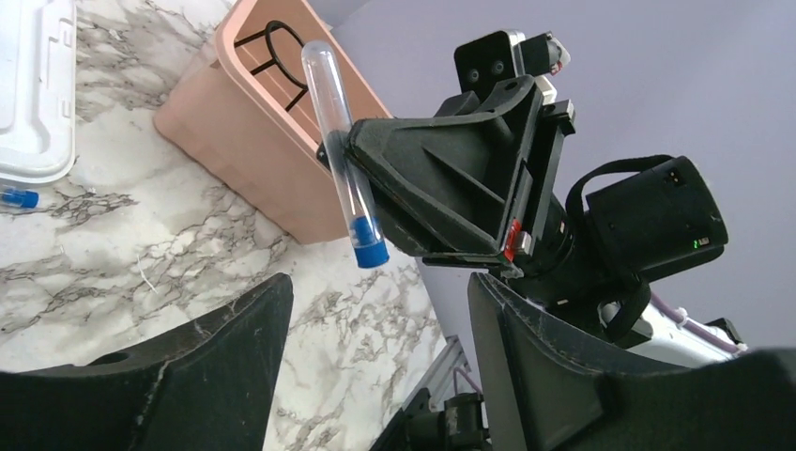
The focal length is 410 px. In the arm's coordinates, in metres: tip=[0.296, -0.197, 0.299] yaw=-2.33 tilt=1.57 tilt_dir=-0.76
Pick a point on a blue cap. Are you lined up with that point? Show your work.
Blue cap: at (372, 252)
Going straight down, the gripper lands at: (22, 412)
Error right in the picture ~ -0.005 m (as if seen from straight overhead; perspective puts the point's pixel right of the landing spot)
Error up in the picture ~ 0.011 m
Picture right, in the arm's axes = (cos(yaw), sin(yaw)) = (cos(-2.33), sin(-2.33)) = (-0.688, -0.725)
Picture up, in the arm's axes = (-sin(yaw), cos(yaw)) = (0.725, -0.688)
Move = error right * picture right + error up * picture up = -0.005 * (-0.688, -0.725) + 0.011 * (0.725, -0.688) = (0.011, -0.004) m
Target = tip + move = (0.296, -0.197) + (0.011, -0.004) = (0.307, -0.201) m
Distance to move = sqrt(0.011**2 + (-0.004)**2) = 0.012 m
Lined up (within 0.02 m)? 0.012 < 0.02, so yes
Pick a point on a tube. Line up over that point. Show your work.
Tube: at (336, 132)
Going straight down, the gripper lands at: (22, 412)
Error right in the picture ~ -0.039 m (as if seen from straight overhead; perspective puts the point's pixel right of the landing spot)
Error up in the picture ~ 0.041 m
Picture right, in the arm's axes = (cos(yaw), sin(yaw)) = (cos(-2.33), sin(-2.33)) = (-0.688, -0.725)
Picture up, in the arm's axes = (-sin(yaw), cos(yaw)) = (0.725, -0.688)
Move = error right * picture right + error up * picture up = -0.039 * (-0.688, -0.725) + 0.041 * (0.725, -0.688) = (0.057, 0.000) m
Target = tip + move = (0.296, -0.197) + (0.057, 0.000) = (0.353, -0.197) m
Distance to move = sqrt(0.057**2 + 0.000**2) = 0.057 m
Lined up to begin with (within 0.02 m)? 0.057 >= 0.02, so no
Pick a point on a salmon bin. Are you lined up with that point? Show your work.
Salmon bin: at (224, 132)
Going straight down, the gripper lands at: (22, 412)
Error right in the picture ~ 0.012 m
Error up in the picture ~ 0.255 m
Picture right, in the arm's axes = (cos(yaw), sin(yaw)) = (cos(-2.33), sin(-2.33)) = (-0.688, -0.725)
Picture up, in the arm's axes = (-sin(yaw), cos(yaw)) = (0.725, -0.688)
Move = error right * picture right + error up * picture up = 0.012 * (-0.688, -0.725) + 0.255 * (0.725, -0.688) = (0.177, -0.184) m
Target = tip + move = (0.296, -0.197) + (0.177, -0.184) = (0.473, -0.381) m
Distance to move = sqrt(0.177**2 + (-0.184)**2) = 0.255 m
Lined up (within 0.02 m)? 0.255 >= 0.02, so no
